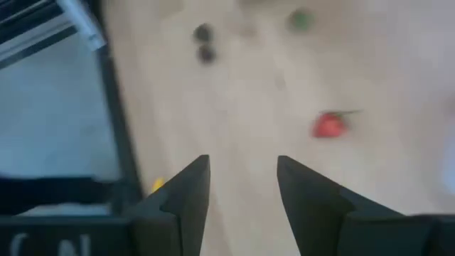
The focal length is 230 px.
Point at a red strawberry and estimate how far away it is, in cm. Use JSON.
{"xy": [329, 128], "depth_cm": 28.2}
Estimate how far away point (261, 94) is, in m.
0.329
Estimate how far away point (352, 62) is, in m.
0.305
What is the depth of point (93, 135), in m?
0.389
